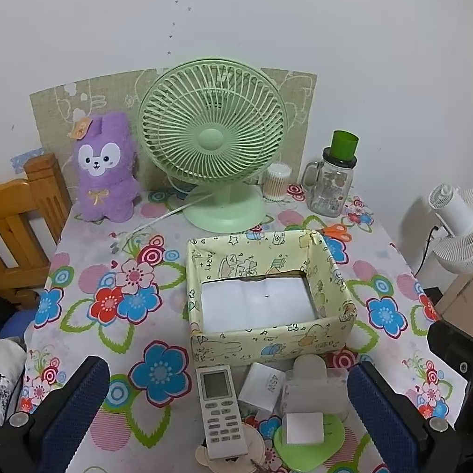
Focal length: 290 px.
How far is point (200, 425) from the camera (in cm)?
32.1
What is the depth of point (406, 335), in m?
0.41
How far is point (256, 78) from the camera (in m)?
0.30
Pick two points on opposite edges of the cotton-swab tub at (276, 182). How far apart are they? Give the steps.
Actual size ≈ 8.9 cm
Opposite edges: (270, 201), (280, 162)
Apparent size = √((280 − 270)² + (201 − 162)²) = 40 px
